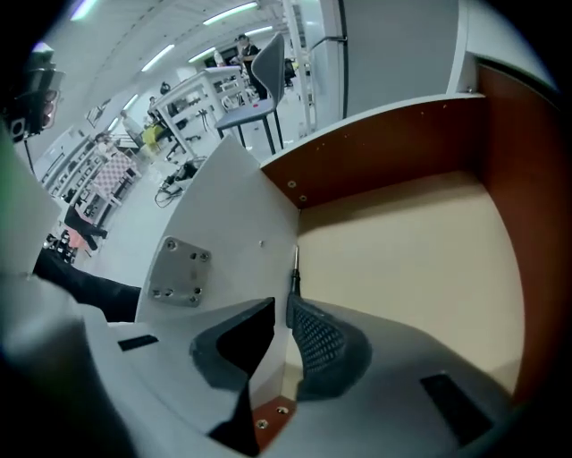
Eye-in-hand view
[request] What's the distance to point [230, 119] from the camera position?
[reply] I'd say 63 cm.
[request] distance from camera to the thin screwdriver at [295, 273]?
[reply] That's 17 cm.
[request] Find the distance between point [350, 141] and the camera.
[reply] Looks like 11 cm.
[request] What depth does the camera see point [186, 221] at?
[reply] Point [186, 221] sits about 8 cm away.
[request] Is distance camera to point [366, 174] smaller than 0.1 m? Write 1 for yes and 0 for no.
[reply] 0
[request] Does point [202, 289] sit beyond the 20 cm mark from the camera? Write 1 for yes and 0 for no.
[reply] 0
